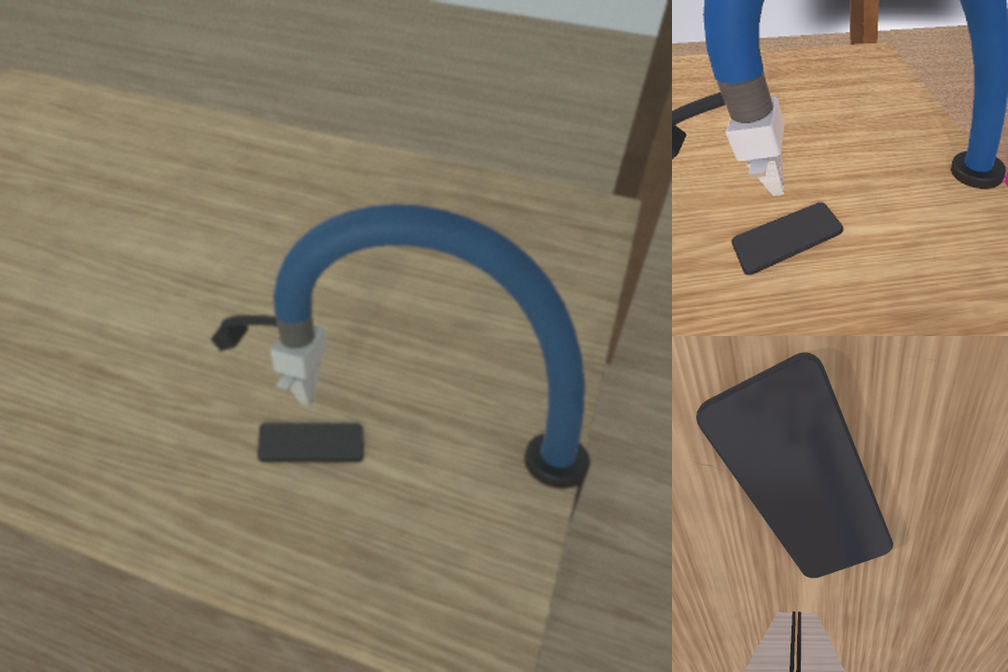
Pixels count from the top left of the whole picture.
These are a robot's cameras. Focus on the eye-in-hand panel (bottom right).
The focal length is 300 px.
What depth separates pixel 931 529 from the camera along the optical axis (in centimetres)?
23.4

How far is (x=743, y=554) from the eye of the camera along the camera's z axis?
224mm

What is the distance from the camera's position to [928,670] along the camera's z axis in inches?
14.56

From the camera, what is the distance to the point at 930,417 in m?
0.180

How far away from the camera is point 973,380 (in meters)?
0.171

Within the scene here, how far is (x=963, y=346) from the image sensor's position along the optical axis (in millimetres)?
160

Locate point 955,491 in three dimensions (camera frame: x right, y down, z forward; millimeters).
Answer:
(78, -9, 215)

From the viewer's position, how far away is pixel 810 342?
14.7cm

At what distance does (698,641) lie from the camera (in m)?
0.283

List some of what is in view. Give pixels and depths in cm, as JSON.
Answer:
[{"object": "phone", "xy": [799, 465], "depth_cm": 17.7}]

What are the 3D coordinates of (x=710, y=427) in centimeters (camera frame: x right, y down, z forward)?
(-7.0, -4.2, 15.5)
